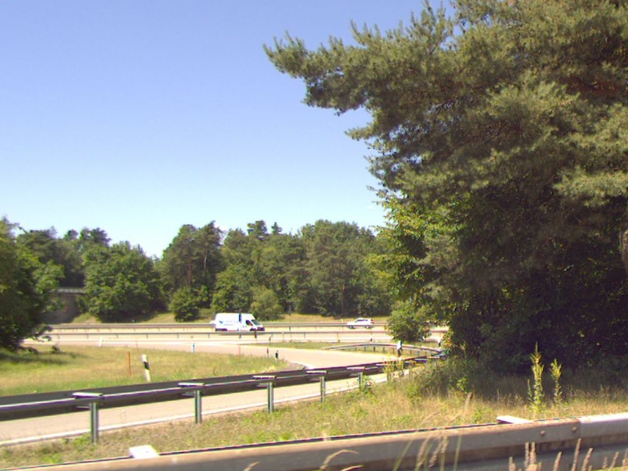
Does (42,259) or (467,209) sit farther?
(42,259)

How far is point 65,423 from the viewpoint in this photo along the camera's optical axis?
1255cm

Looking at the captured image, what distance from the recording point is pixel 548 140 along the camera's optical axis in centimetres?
988

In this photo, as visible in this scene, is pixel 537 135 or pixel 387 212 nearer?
pixel 537 135

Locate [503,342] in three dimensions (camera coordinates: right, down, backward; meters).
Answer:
(3.83, 2.06, -13.80)

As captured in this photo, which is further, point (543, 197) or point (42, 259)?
point (42, 259)

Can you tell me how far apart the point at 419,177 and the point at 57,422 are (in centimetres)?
768

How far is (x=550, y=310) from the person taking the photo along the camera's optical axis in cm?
1327

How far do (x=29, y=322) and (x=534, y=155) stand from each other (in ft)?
166

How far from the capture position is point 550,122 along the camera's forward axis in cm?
1022

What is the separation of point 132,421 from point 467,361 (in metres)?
5.89

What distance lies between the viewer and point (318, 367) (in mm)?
15527

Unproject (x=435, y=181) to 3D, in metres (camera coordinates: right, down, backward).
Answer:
(1.72, -0.74, -9.89)

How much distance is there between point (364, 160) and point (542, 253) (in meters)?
3.86

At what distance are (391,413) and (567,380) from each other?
3974mm

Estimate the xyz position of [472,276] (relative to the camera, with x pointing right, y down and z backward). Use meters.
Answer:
(3.15, 0.77, -13.73)

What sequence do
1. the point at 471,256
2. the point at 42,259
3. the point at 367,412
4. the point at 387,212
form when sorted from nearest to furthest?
the point at 367,412 < the point at 471,256 < the point at 387,212 < the point at 42,259

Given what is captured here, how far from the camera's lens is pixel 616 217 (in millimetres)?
12737

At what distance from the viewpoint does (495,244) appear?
13545mm

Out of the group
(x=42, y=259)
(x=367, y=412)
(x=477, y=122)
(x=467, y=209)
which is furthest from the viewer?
(x=42, y=259)

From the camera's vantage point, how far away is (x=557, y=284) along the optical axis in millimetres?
13751

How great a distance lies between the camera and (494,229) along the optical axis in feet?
41.3

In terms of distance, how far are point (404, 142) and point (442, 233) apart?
5.00m
